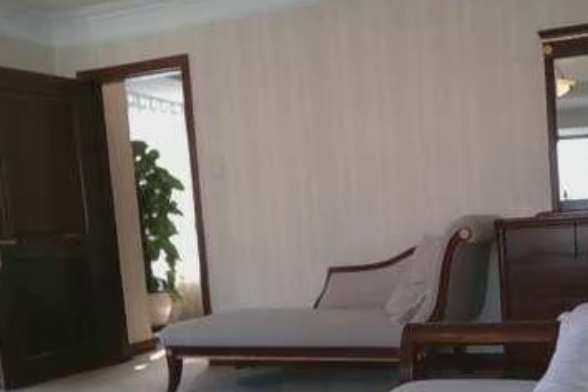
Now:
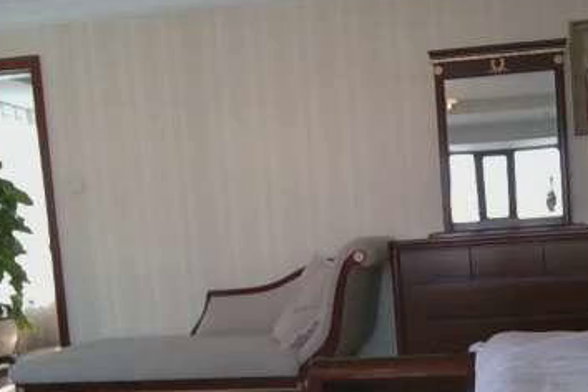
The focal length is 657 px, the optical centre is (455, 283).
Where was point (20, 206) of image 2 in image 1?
[174, 191]
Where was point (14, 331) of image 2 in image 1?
[168, 303]
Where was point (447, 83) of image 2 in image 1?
[557, 63]
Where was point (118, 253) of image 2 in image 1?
[252, 232]
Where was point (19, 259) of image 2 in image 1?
[172, 239]
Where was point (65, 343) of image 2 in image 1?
[207, 312]
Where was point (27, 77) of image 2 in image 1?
[178, 74]
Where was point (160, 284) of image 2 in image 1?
[287, 261]
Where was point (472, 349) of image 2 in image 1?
[559, 318]
